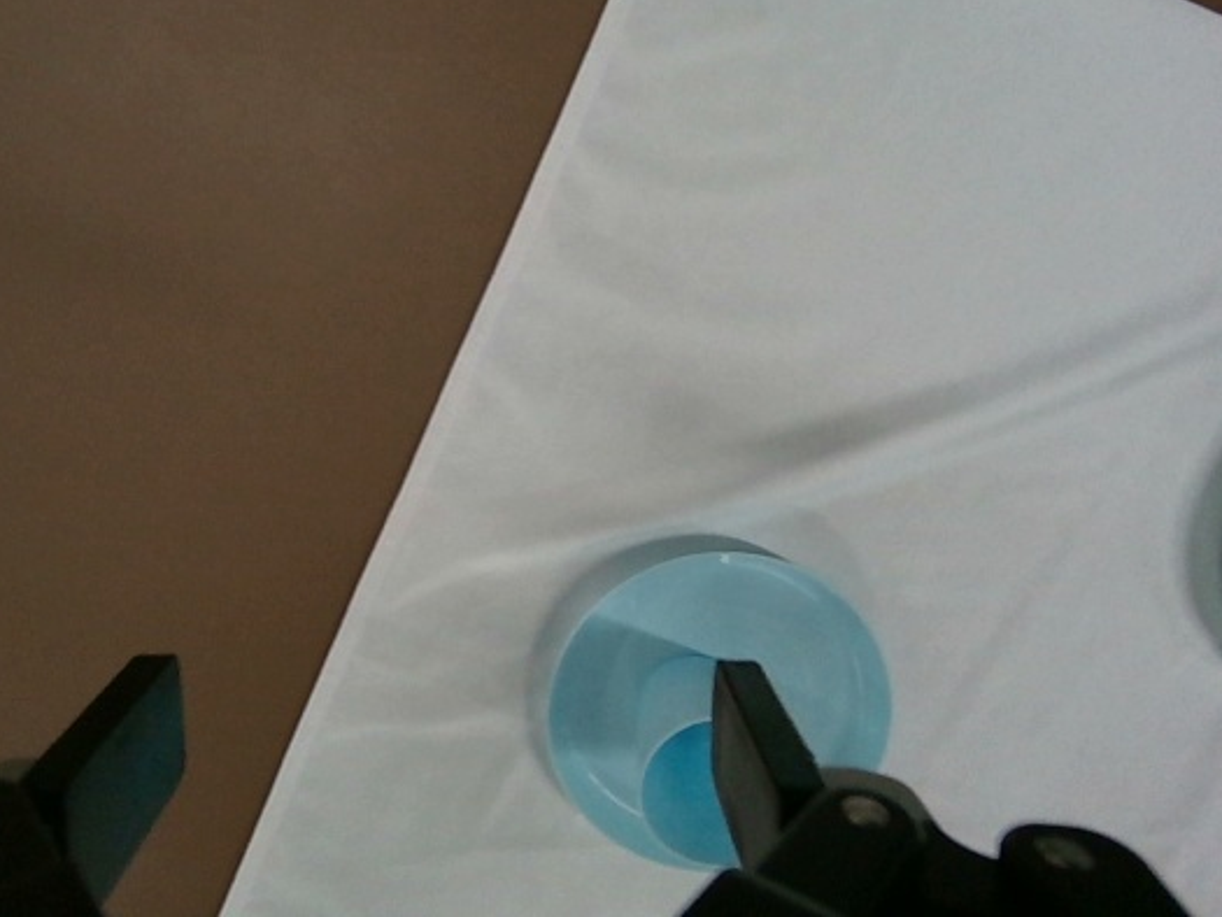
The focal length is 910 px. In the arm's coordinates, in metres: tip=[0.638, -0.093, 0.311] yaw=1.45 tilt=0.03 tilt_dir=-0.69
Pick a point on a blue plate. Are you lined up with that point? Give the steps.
Blue plate: at (683, 615)
Where the gripper would land: (493, 421)
Offset right in the picture ≈ 0.100 m
Offset up in the picture ≈ -0.107 m
Picture right, in the arm's axes = (cos(yaw), sin(yaw)) = (cos(1.45), sin(1.45)) = (0.121, 0.993)
Picture up, in the arm's axes = (-sin(yaw), cos(yaw)) = (-0.993, 0.121)
Move = offset right · picture right + offset up · picture up = 0.100 · (0.121, 0.993) + (-0.107) · (-0.993, 0.121) = (0.118, 0.086) m
New position = tip + move = (0.638, -0.093) + (0.118, 0.086) = (0.756, -0.007) m
Distance to move = √(0.118² + 0.086²) = 0.146 m
Lined up (within 0.02 m)? 0.146 ≥ 0.02, so no
